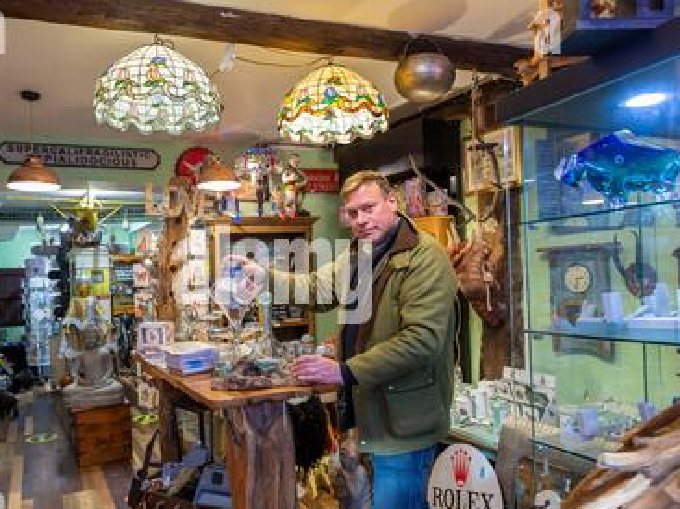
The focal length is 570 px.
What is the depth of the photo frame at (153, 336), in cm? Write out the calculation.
Edge pixels: (136, 335), (174, 335)
Physical size ~ 17.7 cm
Size in pixels = 174 - 136 = 38 px
Depth = focal length * physical size / size in pixels = 570 * 17.7 / 38 = 265.5 cm
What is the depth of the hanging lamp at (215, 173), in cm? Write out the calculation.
Edge pixels: (196, 183), (241, 183)
Physical size ~ 29.8 cm
Size in pixels = 241 - 196 = 45 px
Depth = focal length * physical size / size in pixels = 570 * 29.8 / 45 = 377.5 cm
